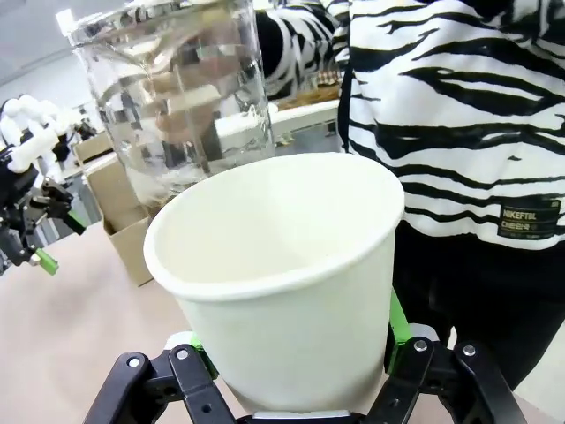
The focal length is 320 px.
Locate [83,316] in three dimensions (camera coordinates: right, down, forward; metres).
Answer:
(-0.295, 0.144, 0.397)

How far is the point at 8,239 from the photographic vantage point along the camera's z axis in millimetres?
296

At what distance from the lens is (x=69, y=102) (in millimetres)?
4679

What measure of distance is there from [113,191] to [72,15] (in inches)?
171.36

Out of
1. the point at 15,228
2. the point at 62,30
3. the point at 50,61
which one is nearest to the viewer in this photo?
the point at 15,228

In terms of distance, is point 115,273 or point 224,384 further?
point 115,273

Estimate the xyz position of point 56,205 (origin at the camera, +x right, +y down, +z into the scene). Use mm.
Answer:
(-333, -20, 390)

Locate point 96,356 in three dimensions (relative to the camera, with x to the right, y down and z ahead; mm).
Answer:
(-227, 167, 322)

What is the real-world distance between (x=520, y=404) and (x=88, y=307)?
1.785 ft

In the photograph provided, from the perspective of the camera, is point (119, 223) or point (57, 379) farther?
point (119, 223)

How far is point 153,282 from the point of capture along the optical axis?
45.3cm

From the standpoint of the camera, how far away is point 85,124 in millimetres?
1840

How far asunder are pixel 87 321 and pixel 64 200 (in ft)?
0.60

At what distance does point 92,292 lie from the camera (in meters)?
0.45

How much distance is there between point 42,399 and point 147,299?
8.26 inches

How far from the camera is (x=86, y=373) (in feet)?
0.98

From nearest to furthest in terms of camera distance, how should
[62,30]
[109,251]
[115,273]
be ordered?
[115,273] → [109,251] → [62,30]

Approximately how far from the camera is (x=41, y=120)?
1.71 m

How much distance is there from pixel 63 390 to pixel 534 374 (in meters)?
1.45

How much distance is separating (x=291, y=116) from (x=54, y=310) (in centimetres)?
142.6

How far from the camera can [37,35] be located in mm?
3020

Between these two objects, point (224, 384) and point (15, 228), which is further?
point (15, 228)

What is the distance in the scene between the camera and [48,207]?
0.38m
